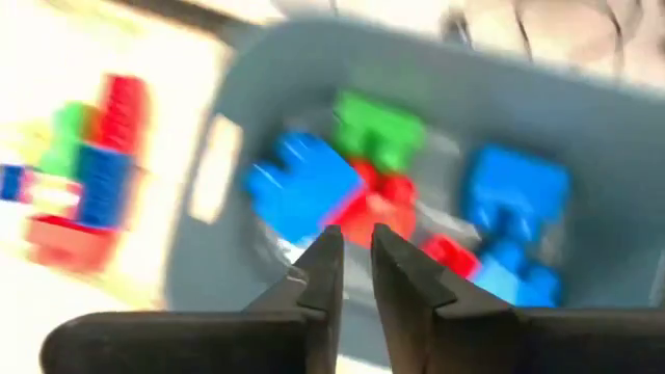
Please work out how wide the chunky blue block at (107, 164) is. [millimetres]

36 millimetres wide.

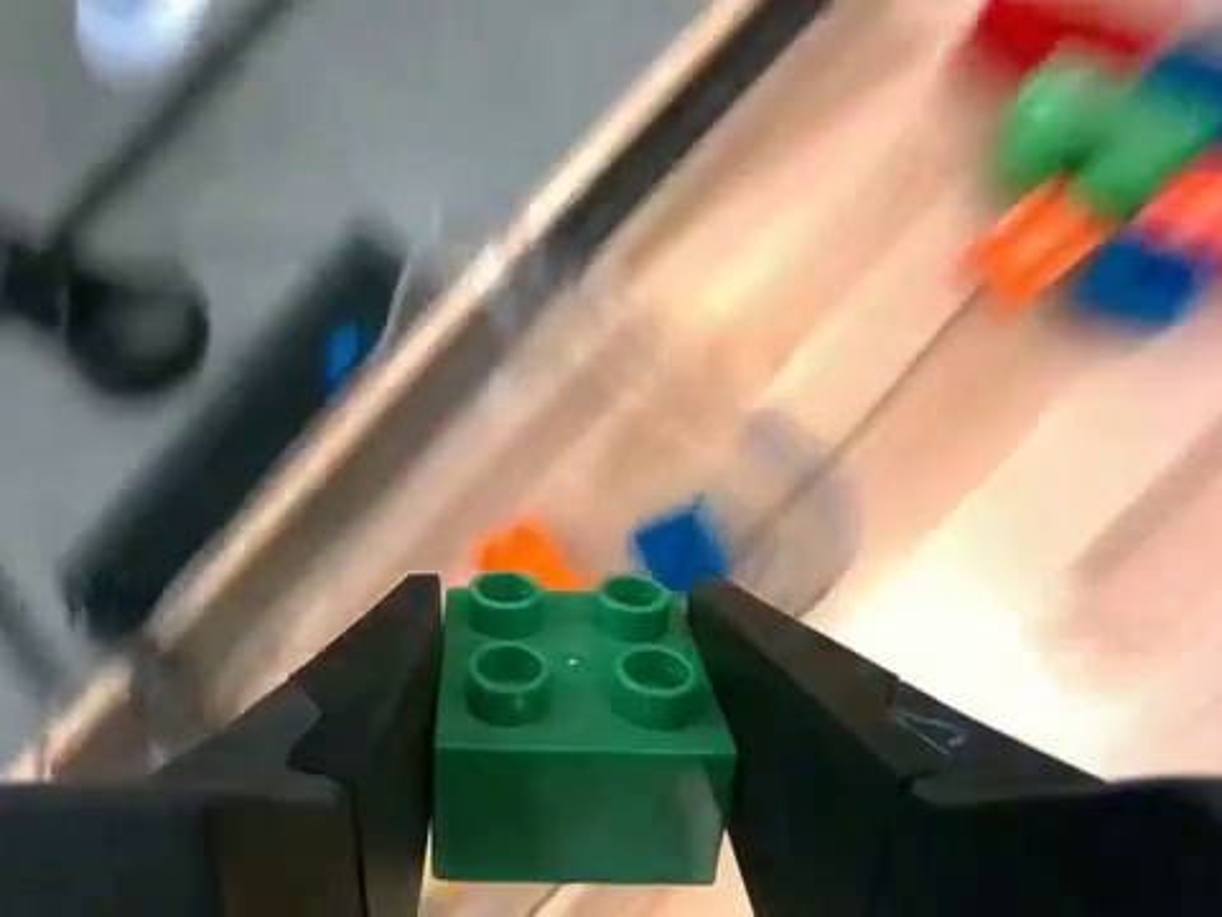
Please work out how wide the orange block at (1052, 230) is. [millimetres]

31 millimetres wide.

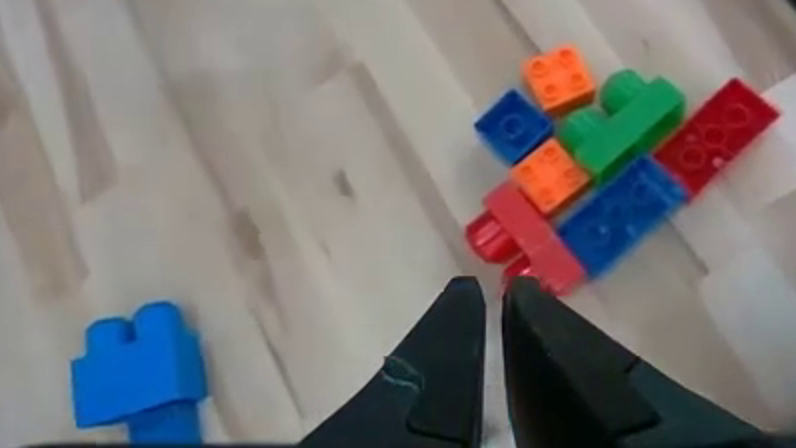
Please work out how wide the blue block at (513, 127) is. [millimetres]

35 millimetres wide.

